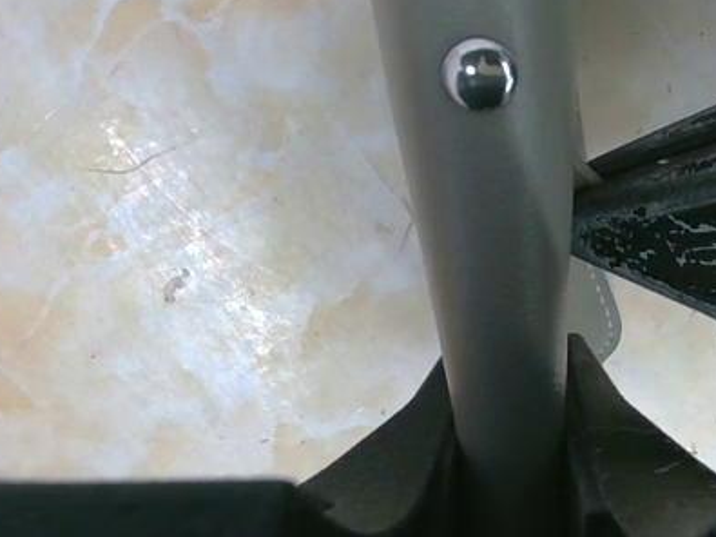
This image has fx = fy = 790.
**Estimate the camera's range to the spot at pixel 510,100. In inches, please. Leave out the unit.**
2.8

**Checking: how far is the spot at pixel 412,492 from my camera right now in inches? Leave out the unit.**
3.1

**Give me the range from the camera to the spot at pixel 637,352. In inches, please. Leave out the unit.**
6.6

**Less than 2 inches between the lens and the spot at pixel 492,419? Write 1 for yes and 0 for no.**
0

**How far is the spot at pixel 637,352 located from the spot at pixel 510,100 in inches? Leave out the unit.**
4.6

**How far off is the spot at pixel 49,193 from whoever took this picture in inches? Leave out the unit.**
6.7

